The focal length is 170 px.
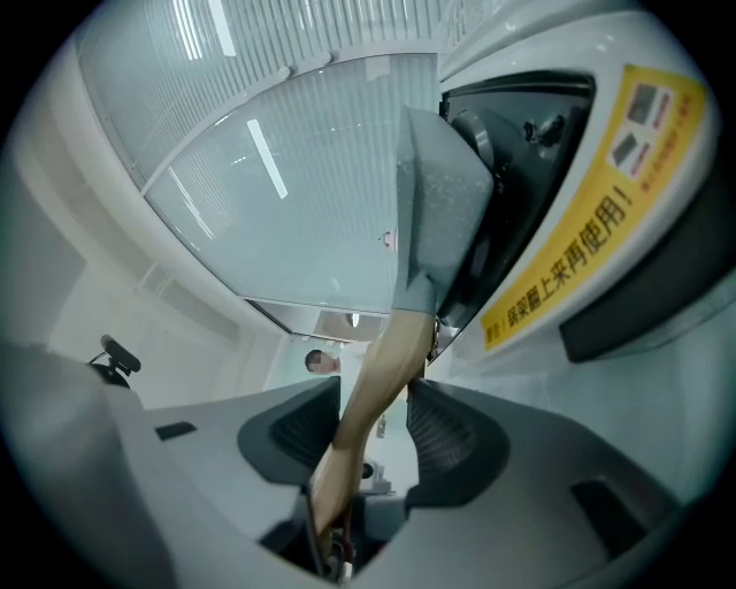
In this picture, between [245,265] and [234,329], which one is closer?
[245,265]

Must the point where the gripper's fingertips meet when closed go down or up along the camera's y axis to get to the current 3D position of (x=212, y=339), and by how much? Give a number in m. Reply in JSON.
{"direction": "down", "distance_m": 0.577}

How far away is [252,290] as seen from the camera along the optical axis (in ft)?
3.96

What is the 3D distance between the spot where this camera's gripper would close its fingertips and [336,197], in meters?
0.54

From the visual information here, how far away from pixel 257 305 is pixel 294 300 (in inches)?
28.09

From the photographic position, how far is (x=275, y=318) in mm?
1856

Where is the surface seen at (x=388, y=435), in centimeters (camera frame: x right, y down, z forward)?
(17.4, 139.3, 143.9)

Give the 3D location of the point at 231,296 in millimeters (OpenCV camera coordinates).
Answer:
(-1281, 15, 1356)

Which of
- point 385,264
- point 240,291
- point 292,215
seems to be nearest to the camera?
point 292,215

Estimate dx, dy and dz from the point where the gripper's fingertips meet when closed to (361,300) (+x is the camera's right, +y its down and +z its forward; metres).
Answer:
(-0.046, -0.016, 0.920)

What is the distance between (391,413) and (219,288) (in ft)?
6.66

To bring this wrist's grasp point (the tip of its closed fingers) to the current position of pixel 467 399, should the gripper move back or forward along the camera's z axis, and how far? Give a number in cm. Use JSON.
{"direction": "back", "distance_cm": 5.2}

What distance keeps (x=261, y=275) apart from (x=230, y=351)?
2.18 metres

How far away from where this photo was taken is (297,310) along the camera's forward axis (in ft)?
7.39

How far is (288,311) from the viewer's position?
206.9 cm

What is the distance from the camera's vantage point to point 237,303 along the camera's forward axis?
148.9cm

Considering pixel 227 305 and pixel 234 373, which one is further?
pixel 234 373

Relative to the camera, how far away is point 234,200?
53.7cm

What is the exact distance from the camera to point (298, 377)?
186.7 centimetres

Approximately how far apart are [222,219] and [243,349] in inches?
96.04

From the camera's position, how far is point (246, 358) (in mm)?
2224

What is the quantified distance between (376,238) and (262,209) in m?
0.46

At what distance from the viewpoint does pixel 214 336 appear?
191.3cm

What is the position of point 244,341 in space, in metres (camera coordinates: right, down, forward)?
(-2.005, 0.740, 2.363)

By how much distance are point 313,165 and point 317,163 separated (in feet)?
0.05

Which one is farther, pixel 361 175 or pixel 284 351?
pixel 284 351

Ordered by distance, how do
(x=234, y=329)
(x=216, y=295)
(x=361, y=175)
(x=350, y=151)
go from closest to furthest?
(x=350, y=151), (x=361, y=175), (x=216, y=295), (x=234, y=329)
